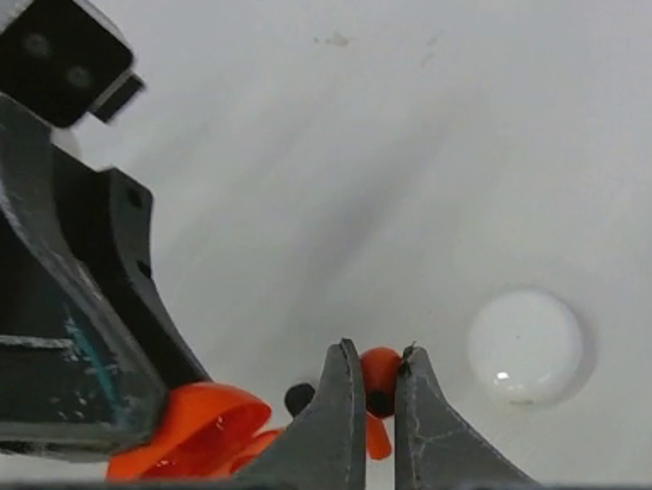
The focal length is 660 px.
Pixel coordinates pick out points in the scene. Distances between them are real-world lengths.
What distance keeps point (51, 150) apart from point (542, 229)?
0.679ft

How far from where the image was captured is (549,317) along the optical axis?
0.877ft

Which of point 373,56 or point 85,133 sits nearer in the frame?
point 373,56

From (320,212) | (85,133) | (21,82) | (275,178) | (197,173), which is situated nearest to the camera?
(21,82)

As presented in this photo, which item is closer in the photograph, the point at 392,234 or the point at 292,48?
the point at 392,234

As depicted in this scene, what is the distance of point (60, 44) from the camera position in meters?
0.241

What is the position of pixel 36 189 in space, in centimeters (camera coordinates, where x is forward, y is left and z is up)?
(20.4, 8.5, 1.6)

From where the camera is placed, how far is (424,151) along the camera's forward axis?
35.5 centimetres

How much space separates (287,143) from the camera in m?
0.403

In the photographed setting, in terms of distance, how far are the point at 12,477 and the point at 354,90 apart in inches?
11.66

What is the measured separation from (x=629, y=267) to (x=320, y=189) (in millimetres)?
172

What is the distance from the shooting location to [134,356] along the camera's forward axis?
16.3 cm

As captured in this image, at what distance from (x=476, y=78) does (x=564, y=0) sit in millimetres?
65

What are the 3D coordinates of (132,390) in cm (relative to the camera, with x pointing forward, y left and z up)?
(15.7, 4.5, -3.4)

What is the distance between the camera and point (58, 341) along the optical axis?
17.3 centimetres

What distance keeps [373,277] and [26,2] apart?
18.6 centimetres

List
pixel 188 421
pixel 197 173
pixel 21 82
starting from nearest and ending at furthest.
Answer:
pixel 188 421, pixel 21 82, pixel 197 173

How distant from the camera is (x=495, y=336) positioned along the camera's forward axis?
27.4cm

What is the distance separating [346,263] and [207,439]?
197 millimetres

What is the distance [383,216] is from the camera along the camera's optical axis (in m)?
0.348

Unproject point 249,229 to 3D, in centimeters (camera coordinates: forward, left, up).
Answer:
(38.6, 4.3, 0.8)

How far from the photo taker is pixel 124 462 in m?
0.156

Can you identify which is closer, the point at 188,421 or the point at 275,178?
the point at 188,421
